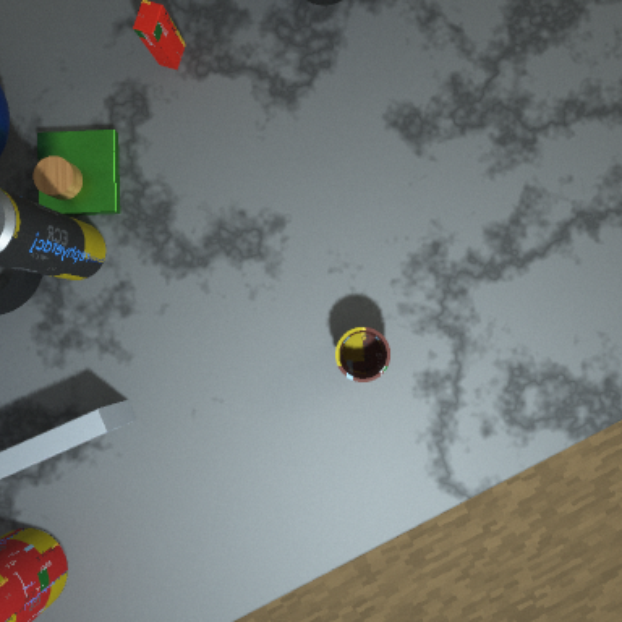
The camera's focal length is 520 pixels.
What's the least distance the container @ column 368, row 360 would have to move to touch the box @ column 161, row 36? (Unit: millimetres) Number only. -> 290
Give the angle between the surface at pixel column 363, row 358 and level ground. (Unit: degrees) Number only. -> 0
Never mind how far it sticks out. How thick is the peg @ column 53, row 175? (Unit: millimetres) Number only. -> 35
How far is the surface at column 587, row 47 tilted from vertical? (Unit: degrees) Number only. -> 90
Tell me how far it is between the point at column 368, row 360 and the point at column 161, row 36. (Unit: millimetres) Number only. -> 328
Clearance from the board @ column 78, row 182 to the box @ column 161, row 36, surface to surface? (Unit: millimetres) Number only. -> 74
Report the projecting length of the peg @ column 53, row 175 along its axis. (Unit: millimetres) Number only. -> 16
